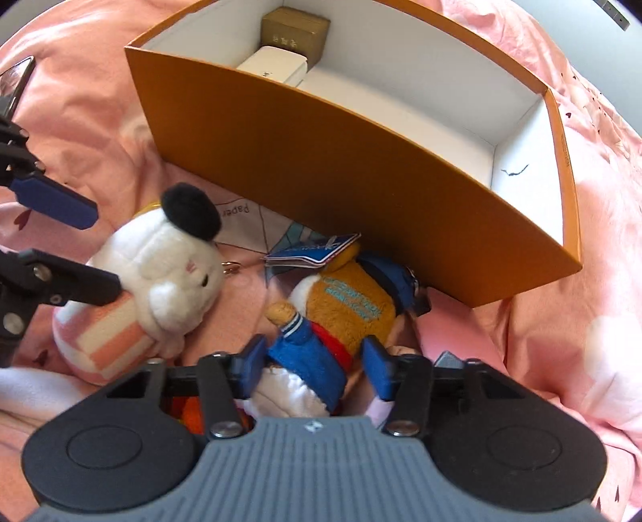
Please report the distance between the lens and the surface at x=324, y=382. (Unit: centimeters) 12.5
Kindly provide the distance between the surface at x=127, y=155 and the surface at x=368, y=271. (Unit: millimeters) 194
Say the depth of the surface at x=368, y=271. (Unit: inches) 6.8
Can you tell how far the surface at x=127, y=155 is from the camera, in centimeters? 18.3
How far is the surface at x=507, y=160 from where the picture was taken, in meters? 0.250
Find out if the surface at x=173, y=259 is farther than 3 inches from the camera yep
